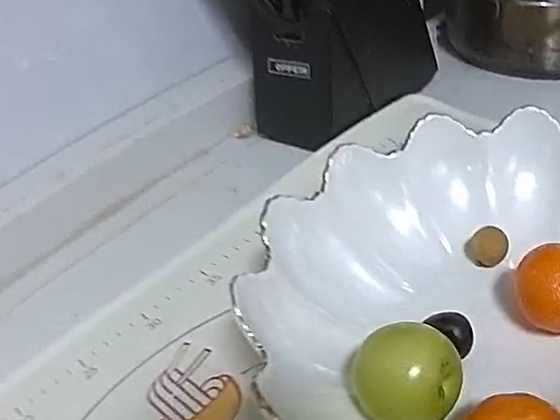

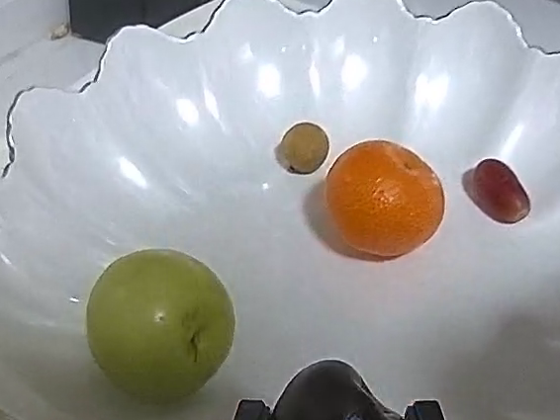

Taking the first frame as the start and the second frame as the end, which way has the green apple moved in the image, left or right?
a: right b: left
b
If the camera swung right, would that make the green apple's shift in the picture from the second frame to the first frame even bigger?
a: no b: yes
a
